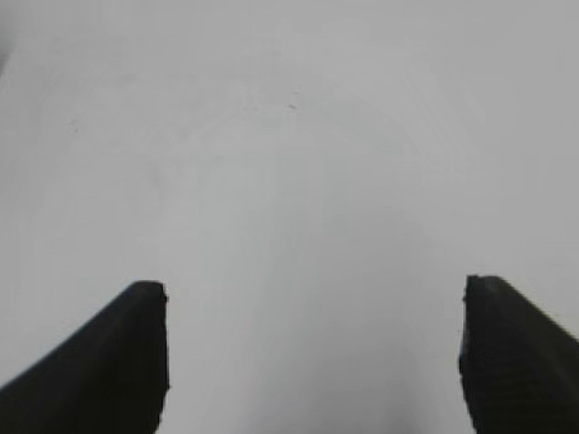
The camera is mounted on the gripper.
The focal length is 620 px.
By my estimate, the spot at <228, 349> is 13.7 inches from the camera.
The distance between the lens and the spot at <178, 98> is 17.7 inches.
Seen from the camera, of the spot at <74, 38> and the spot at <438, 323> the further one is the spot at <74, 38>.
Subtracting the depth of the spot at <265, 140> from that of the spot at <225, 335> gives -3.2 inches.
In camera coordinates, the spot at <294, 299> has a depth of 14.4 inches.
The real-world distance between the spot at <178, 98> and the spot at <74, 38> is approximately 3.9 inches.
